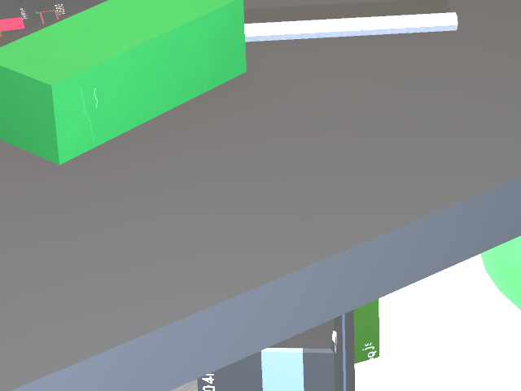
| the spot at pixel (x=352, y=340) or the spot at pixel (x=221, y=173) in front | the spot at pixel (x=221, y=173) |
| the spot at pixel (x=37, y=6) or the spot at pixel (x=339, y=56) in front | the spot at pixel (x=339, y=56) |
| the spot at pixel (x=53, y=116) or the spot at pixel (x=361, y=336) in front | the spot at pixel (x=53, y=116) |
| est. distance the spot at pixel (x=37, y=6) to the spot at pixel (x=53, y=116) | 21.1 in |
